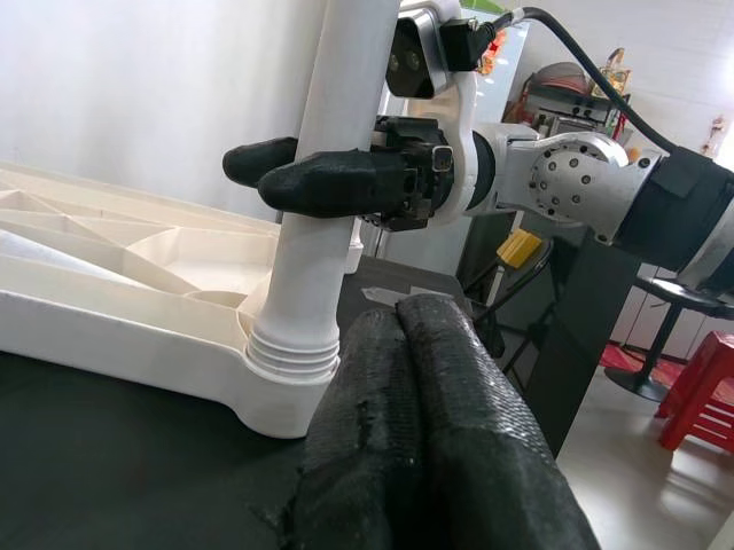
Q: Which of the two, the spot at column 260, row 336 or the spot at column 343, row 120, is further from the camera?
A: the spot at column 260, row 336
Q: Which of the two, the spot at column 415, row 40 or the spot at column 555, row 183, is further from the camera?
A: the spot at column 555, row 183
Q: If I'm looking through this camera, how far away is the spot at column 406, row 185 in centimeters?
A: 24.6 centimeters
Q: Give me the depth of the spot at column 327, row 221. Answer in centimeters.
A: 24.1 centimeters
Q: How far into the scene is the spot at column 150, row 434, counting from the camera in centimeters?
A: 25.5 centimeters
